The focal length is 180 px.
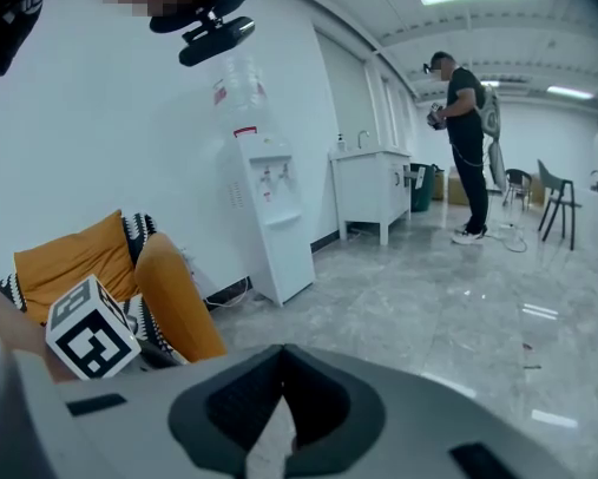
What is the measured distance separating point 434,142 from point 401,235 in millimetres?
3520

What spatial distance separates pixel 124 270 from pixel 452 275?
162.0 cm

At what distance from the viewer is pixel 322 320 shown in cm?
77.5

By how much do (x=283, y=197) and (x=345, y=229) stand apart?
1.02 m

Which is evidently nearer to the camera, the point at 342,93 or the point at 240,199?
the point at 240,199

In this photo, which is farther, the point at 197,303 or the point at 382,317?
the point at 382,317

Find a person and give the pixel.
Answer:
(461, 98)

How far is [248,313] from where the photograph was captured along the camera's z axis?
0.89 m

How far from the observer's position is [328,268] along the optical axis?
1241 millimetres

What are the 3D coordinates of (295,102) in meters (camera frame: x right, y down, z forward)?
(-0.014, -1.091, 1.243)

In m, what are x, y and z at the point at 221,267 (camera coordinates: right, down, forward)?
(-0.448, 0.156, 0.959)

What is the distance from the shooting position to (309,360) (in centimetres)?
7.6

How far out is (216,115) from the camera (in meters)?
0.76

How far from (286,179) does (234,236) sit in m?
0.44

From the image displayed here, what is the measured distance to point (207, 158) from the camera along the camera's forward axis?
84.8 cm

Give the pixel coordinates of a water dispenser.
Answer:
[267, 215]

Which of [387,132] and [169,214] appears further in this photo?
[387,132]

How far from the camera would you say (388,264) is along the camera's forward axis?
1.15 m

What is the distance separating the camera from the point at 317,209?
1524mm
